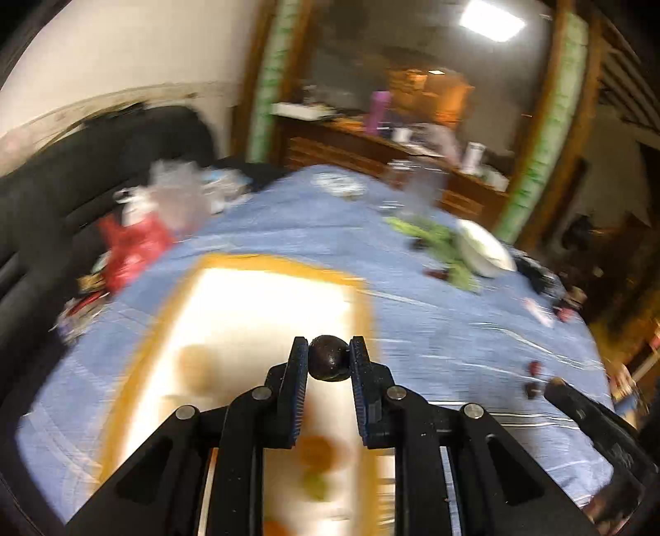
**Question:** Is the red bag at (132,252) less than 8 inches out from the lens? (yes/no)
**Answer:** No

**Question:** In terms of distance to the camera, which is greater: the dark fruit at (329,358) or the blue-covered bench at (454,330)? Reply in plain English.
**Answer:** The blue-covered bench is farther.

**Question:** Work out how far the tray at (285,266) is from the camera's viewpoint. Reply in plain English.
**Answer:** Its depth is about 10.9 inches.

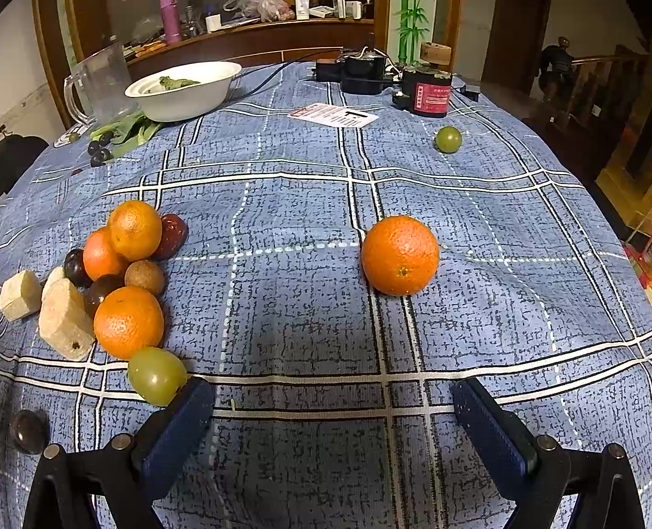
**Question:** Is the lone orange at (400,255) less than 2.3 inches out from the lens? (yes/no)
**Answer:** No

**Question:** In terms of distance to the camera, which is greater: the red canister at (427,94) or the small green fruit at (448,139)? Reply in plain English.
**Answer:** The red canister is farther.

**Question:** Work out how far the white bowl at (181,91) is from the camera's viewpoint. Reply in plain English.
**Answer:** Its depth is about 9.7 inches.

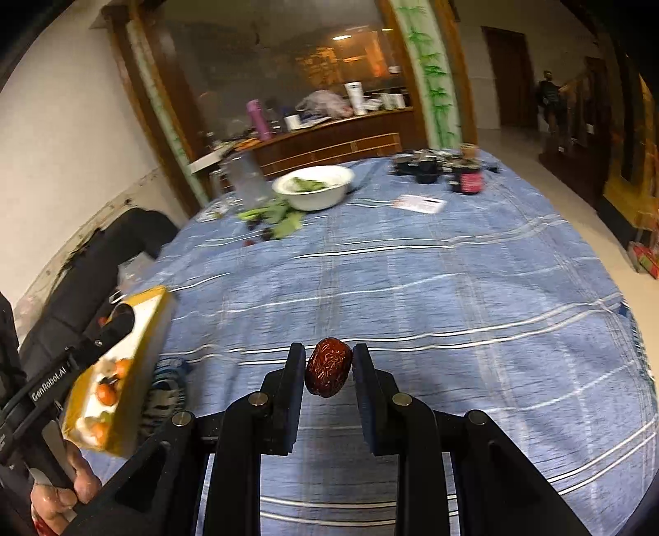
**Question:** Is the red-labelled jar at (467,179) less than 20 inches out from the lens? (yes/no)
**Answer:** Yes

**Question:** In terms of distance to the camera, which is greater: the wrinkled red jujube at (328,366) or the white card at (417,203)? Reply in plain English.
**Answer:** The white card is farther.

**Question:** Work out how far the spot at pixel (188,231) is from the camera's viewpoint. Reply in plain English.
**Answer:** Its depth is about 24.9 inches.

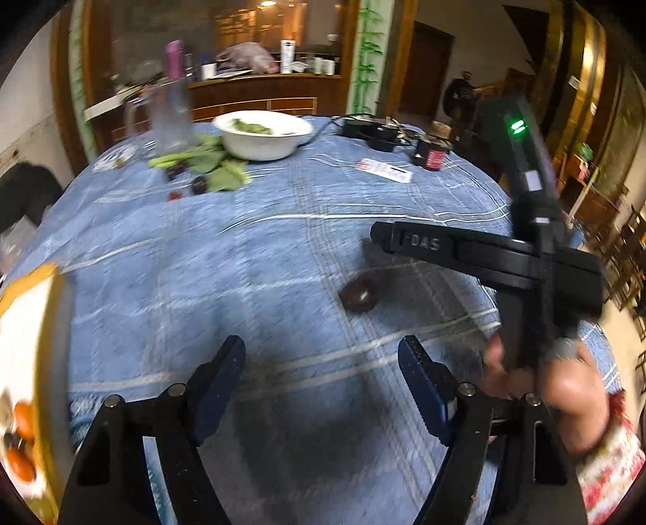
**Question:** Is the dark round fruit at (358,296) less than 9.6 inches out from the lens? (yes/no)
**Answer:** Yes

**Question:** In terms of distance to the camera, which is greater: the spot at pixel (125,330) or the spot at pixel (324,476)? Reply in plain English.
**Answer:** The spot at pixel (125,330) is farther.

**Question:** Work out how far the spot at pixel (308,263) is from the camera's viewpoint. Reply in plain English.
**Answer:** Its depth is about 8.5 inches.

